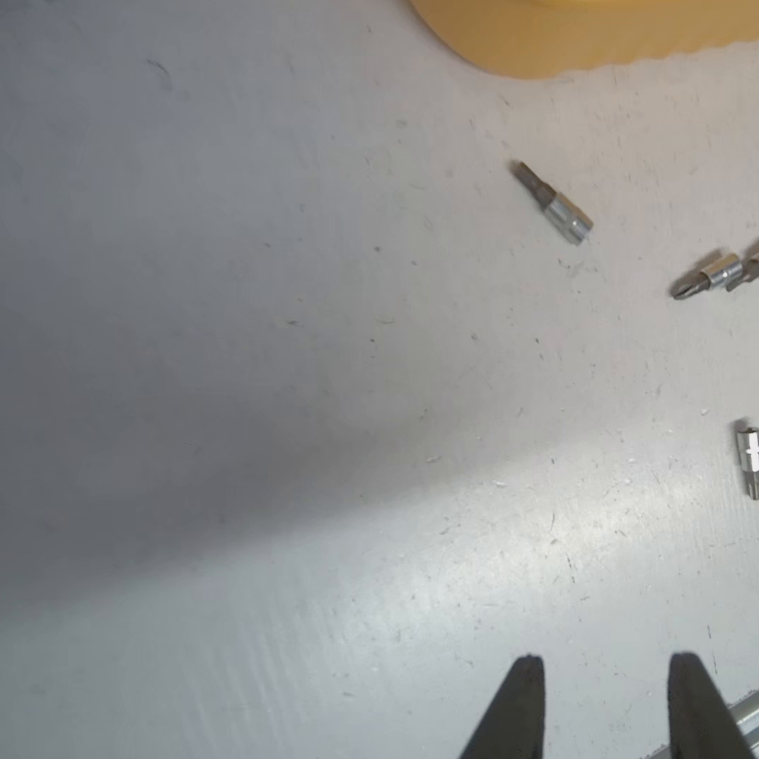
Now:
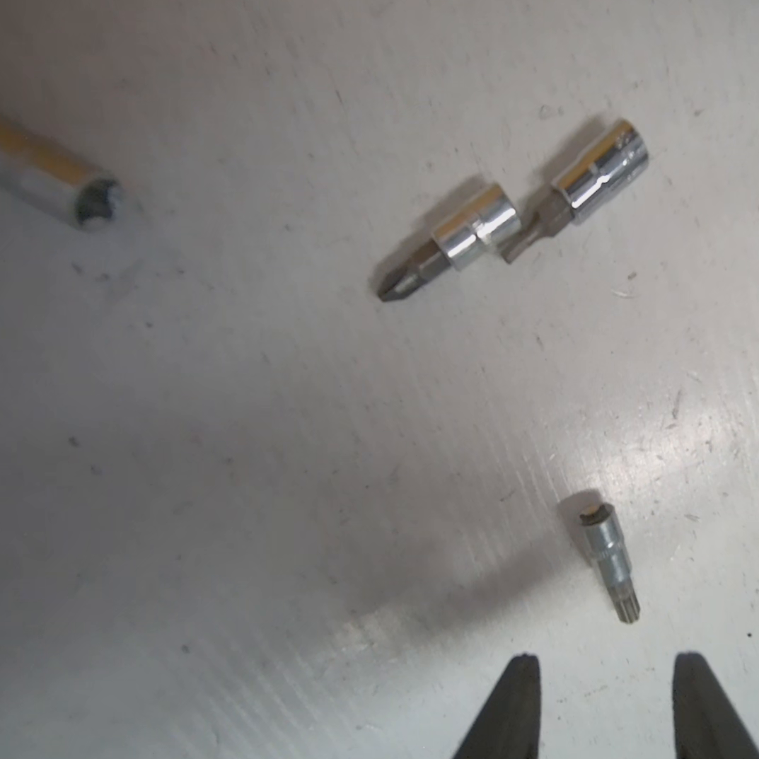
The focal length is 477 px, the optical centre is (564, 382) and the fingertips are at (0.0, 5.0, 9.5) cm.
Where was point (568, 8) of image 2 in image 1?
out of view
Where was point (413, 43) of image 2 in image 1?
[702, 186]
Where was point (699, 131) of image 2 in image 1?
out of view
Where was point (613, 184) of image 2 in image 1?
out of view
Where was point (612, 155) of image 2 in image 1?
out of view
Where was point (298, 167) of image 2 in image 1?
[649, 232]
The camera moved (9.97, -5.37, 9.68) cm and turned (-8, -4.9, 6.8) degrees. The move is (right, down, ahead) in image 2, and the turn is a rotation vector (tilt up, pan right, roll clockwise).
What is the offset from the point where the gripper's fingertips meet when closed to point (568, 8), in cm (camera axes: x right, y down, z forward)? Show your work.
In image 1: out of view, so can't triangulate
Depth ~ 10.7 cm
Right of the camera ~ 0.1 cm
Down from the camera ~ -7.9 cm
Offset = (right, down, depth) - fingertips = (0.1, -7.9, 10.7) - (0.0, 5.0, 9.5) = (0.1, -12.9, 1.2) cm
Would the fingertips close on that exact spot? no
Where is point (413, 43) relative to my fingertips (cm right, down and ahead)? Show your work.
In image 1: (702, 186)
Lens distortion: small
Without the rotation = (702, 186) rotated by (8, 4.9, -6.8) degrees = (729, 76)
Disparity in x = 729 - 413 = 316 px
Pixels from centre = 729 - 564 = 165 px
Depth = (focal length * move right - pixels from centre * move ahead) / disparity = (477 * 9.97 - 165 * 9.68) / 316 = (4755.69 - 1597.2) / 316 = 3158.49 / 316 = 10.0 cm
Right of the camera ~ -3.2 cm
Down from the camera ~ -6.7 cm
Offset = (right, down, depth) - fingertips = (-3.2, -6.7, 10.0) - (0.0, 5.0, 9.5) = (-3.2, -11.7, 0.5) cm
Would the fingertips close on that exact spot? no
